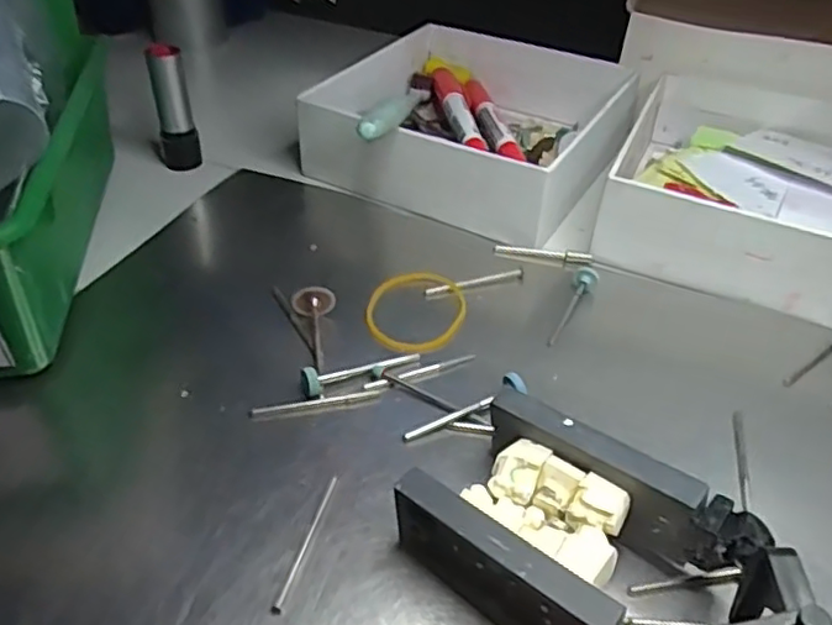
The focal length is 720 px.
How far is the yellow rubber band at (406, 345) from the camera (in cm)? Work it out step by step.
Edge pixels: (364, 312), (467, 312)
Physical size ~ 4.1 cm
Size in the image = 467 - 364 = 103 px
Distance from the camera = focal length * physical size / size in the image = 720 * 4.1 / 103 = 28.7 cm
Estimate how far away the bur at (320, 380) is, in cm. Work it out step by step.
Edge pixels: (300, 375), (418, 361)
Physical size ~ 4.1 cm
Size in the image = sqrt((418 - 300)**2 + (375 - 361)**2) = 119 px
Distance from the camera = focal length * physical size / size in the image = 720 * 4.1 / 119 = 24.8 cm
